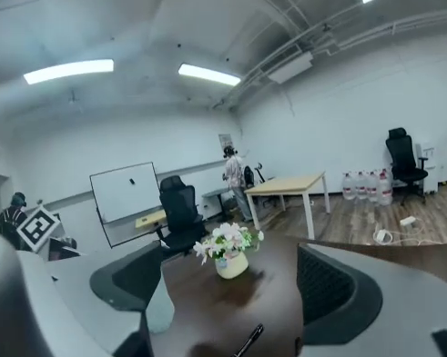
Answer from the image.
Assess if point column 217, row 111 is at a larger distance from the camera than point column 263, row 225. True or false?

True

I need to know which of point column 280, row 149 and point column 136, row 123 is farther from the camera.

point column 280, row 149

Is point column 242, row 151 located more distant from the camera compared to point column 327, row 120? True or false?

True

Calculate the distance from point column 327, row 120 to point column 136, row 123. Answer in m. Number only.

4.07

